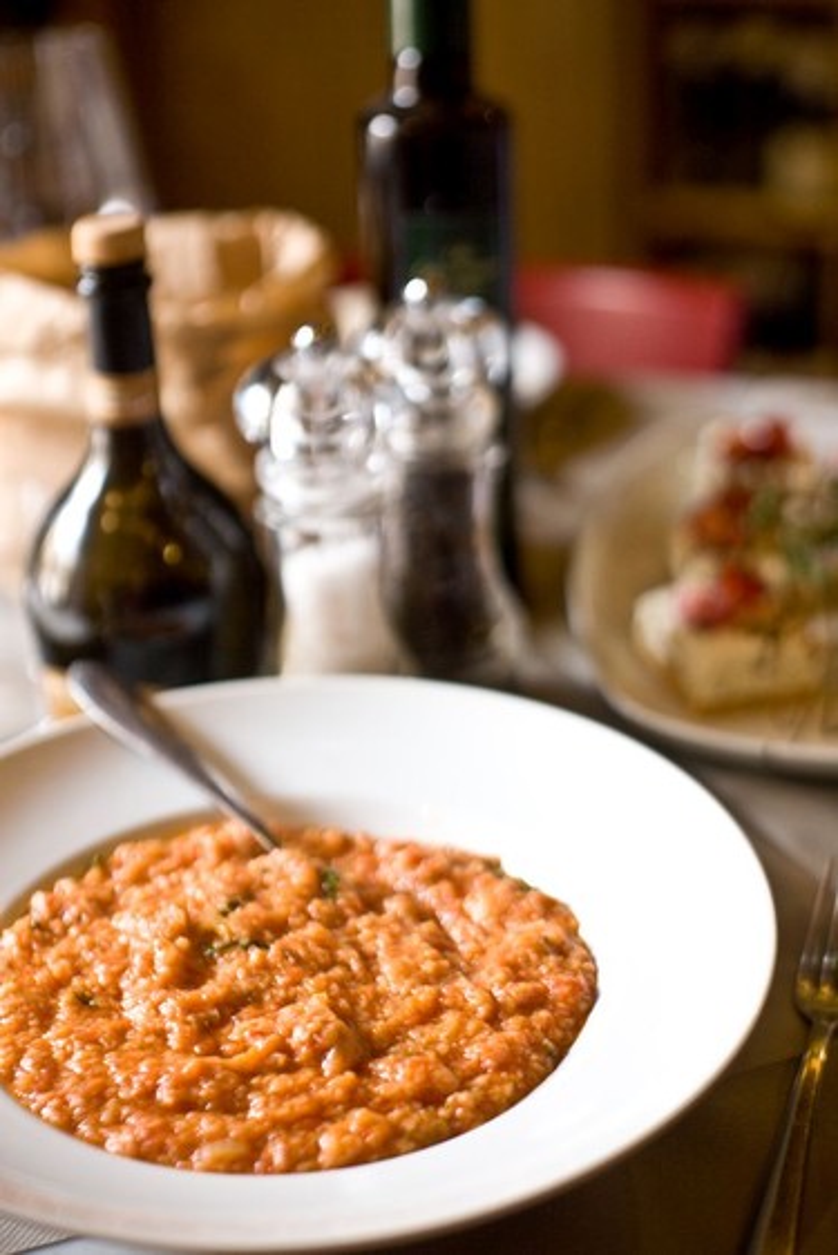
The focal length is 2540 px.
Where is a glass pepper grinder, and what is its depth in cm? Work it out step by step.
Location: (443, 501)
Endpoints: (421, 282), (461, 679)
Span in pixels = √((461 − 421)² + (679 − 282)²) = 399 px
Physical span ≈ 14.4 cm
Distance = focal length × physical span / span in pixels = 2540 × 14.4 / 399 = 91.7 cm
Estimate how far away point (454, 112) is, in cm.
93.8
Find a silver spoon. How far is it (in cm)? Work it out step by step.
Location: (155, 738)
Endpoints: (70, 666), (278, 840)
Span in pixels = √((278 − 70)² + (840 − 666)²) = 271 px
Physical span ≈ 9.1 cm
Distance = focal length × physical span / span in pixels = 2540 × 9.1 / 271 = 85.3 cm
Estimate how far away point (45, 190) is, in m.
1.145
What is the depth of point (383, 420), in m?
0.899
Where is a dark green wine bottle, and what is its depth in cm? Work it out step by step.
Location: (141, 516)
Endpoints: (97, 217), (164, 686)
Span in pixels = √((164 − 97)² + (686 − 217)²) = 474 px
Physical span ≈ 16.5 cm
Distance = focal length × physical span / span in pixels = 2540 × 16.5 / 474 = 88.4 cm
